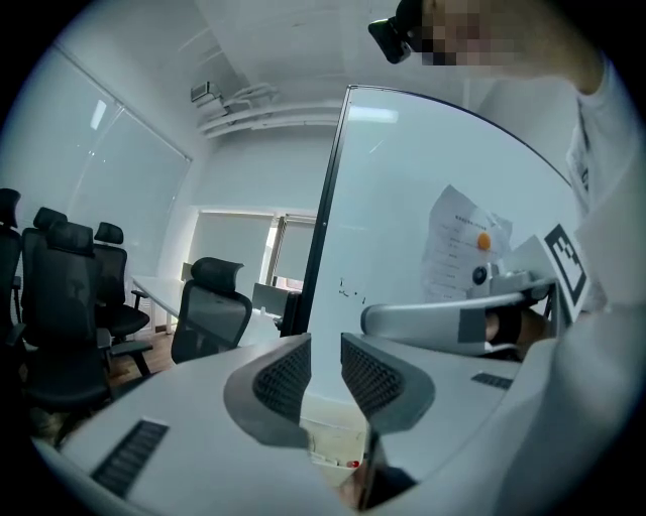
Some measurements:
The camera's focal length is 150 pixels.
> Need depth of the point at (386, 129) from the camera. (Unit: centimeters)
25.2 cm
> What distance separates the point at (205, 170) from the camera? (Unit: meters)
1.635 m
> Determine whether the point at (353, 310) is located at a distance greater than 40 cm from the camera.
No
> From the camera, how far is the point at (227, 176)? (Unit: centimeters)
156.2 cm
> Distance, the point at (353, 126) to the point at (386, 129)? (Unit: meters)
0.069 m
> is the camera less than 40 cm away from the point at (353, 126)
Yes
